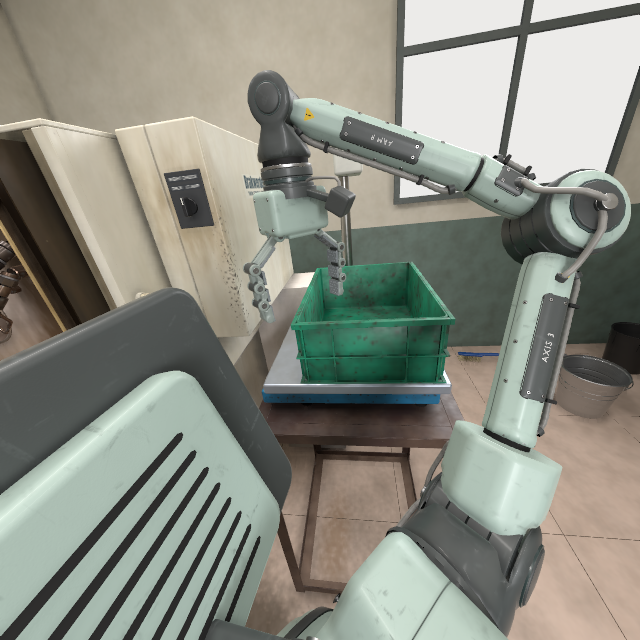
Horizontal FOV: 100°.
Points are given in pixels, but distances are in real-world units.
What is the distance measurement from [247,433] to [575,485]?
1.652 meters

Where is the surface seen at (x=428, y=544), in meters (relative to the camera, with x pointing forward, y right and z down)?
(0.234, 0.096, 0.199)

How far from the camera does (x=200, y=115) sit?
1661 mm

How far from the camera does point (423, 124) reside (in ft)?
5.071

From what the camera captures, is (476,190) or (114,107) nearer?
(476,190)

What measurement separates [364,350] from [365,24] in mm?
1838

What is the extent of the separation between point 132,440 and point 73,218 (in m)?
0.574

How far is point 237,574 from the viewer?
0.444 ft

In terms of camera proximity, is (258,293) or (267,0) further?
(267,0)

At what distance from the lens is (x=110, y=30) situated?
60.04 inches

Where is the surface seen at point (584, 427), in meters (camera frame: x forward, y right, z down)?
(1.404, 1.406, 0.571)

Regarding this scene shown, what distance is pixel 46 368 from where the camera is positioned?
0.100 m

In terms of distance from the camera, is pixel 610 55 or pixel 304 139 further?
pixel 610 55

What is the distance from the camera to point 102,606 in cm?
8.7

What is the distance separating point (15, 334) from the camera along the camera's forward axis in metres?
0.568

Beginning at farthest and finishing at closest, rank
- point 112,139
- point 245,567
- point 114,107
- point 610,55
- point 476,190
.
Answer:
1. point 114,107
2. point 610,55
3. point 112,139
4. point 476,190
5. point 245,567

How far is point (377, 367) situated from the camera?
0.551m

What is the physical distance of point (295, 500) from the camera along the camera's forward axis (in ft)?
4.009

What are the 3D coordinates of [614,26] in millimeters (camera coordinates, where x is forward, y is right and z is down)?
(1289, 1437, -1432)

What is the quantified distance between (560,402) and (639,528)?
2.109 ft

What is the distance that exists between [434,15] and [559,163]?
105.9 cm

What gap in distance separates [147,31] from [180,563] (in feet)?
7.948

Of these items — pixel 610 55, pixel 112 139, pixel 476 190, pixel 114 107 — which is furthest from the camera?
pixel 114 107
